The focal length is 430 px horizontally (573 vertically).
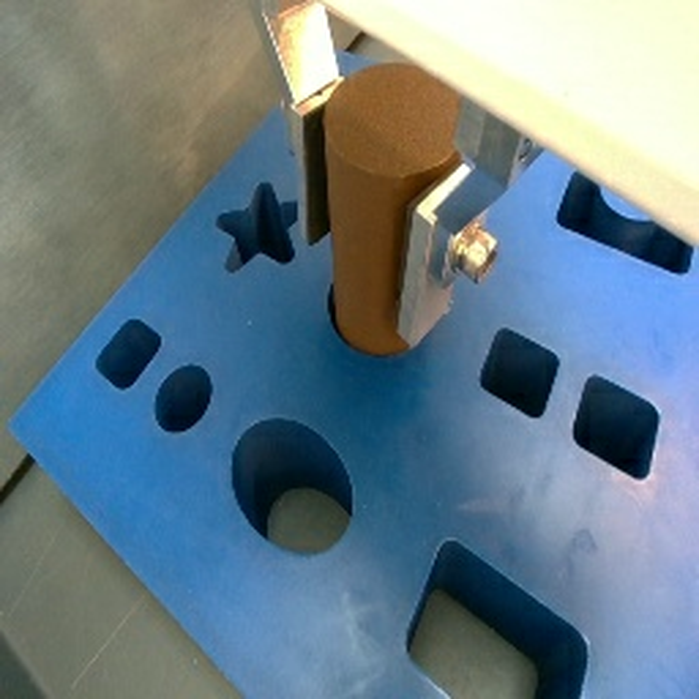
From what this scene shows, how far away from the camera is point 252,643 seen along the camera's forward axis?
0.12 m

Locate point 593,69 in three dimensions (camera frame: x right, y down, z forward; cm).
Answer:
(3.7, -3.1, 6.2)

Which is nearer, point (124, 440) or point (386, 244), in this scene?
point (386, 244)

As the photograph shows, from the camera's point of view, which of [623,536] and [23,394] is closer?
[623,536]

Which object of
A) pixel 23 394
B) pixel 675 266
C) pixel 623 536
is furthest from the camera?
pixel 23 394

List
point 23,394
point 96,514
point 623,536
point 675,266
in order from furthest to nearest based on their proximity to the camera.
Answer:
point 23,394 → point 675,266 → point 96,514 → point 623,536

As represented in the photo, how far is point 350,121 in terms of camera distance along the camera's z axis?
0.13 metres

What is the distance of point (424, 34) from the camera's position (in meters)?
0.07

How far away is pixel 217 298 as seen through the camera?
0.18 m

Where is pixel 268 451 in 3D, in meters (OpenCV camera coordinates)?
(-0.029, 0.029, 0.169)

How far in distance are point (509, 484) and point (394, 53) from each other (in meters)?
0.31

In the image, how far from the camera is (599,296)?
0.16 meters

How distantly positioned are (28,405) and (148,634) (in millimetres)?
86

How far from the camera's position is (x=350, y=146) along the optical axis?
0.423ft

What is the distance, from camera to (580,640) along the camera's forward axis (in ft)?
0.38

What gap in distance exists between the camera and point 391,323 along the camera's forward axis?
0.16 m

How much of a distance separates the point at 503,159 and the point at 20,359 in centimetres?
24.3

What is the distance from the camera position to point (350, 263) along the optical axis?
149 millimetres

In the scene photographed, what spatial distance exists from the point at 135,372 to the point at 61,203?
0.326 feet

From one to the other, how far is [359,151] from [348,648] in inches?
4.27

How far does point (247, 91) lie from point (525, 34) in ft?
0.90

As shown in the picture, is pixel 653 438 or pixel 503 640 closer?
pixel 653 438

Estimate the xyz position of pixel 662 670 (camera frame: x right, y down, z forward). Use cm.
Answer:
(8.3, 6.2, 11.0)
